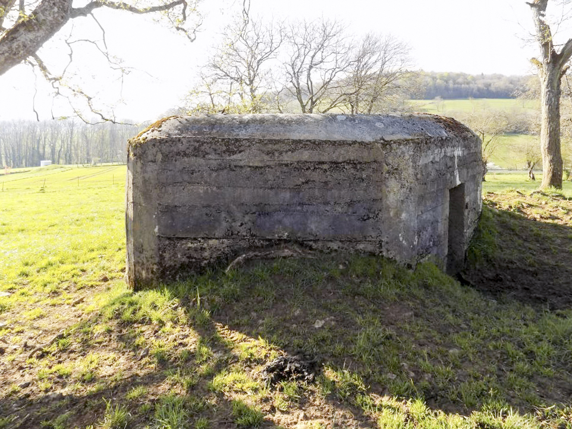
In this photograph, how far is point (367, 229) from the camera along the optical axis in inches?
198

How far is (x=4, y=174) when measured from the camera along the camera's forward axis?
4916cm

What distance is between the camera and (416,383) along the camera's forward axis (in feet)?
10.9

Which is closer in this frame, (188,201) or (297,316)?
(297,316)

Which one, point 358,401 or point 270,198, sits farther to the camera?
point 270,198

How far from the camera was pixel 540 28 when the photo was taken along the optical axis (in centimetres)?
1237

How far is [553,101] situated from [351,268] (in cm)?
1171

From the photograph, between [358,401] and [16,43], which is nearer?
[358,401]

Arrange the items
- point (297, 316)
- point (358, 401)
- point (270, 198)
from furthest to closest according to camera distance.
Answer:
1. point (270, 198)
2. point (297, 316)
3. point (358, 401)

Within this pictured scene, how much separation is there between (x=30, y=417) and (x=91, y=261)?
4.36 metres

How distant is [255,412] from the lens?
3.08 meters

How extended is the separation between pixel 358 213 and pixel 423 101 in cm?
3921

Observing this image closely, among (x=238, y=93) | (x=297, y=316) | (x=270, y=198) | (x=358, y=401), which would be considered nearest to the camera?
(x=358, y=401)

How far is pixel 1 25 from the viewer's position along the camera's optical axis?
7.15 meters

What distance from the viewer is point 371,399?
3205 millimetres

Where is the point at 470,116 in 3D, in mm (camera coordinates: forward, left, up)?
(35188, -16408, 8693)

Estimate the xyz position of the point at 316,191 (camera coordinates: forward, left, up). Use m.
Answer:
(5.02, -0.38, 0.29)

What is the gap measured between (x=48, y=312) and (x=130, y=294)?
3.97ft

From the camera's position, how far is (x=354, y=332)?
13.0ft

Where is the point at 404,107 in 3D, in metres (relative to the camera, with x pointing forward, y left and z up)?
(27.81, -8.33, 7.50)

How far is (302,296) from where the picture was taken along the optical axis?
4543 millimetres

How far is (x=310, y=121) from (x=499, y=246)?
4.62 m

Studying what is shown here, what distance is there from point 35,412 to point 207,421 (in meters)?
1.59
